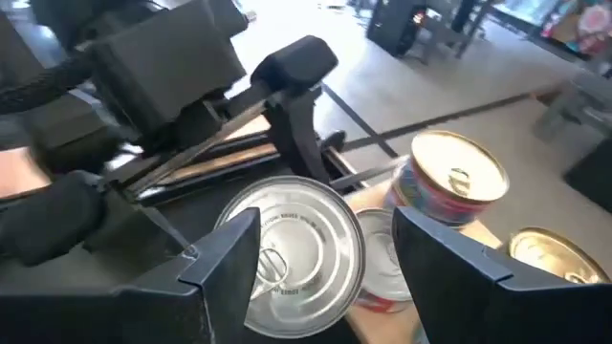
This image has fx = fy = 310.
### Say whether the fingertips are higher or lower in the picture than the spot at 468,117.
Lower.

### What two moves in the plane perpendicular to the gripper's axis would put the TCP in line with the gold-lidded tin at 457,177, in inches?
Right 4.7in, down 1.7in.

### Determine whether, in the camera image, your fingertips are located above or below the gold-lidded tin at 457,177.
Below.

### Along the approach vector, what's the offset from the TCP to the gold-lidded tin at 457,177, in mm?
153mm.

